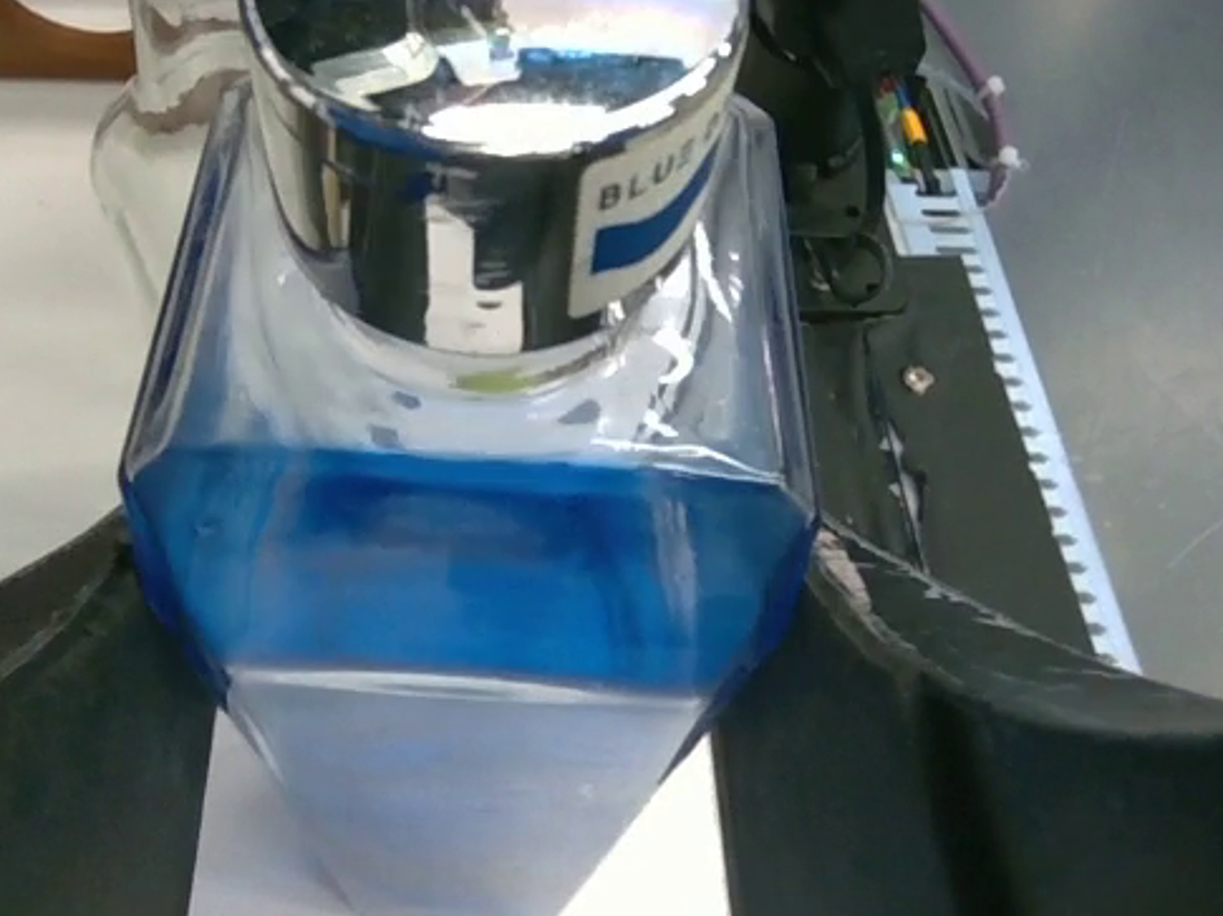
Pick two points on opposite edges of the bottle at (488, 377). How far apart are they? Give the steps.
Actual size ~ 5.7 cm
Edges: (168, 300), (807, 455)
Apparent size = sqrt((807 - 168)**2 + (455 - 300)**2) = 658 px
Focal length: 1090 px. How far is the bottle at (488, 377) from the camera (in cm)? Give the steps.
Depth = focal length * actual size / apparent size = 1090 * 5.7 / 658 = 9.4 cm
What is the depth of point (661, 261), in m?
0.09
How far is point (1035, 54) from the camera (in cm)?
53.2
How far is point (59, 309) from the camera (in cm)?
42.2
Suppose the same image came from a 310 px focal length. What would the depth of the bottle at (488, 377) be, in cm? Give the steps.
Depth = focal length * actual size / apparent size = 310 * 5.7 / 658 = 2.7 cm
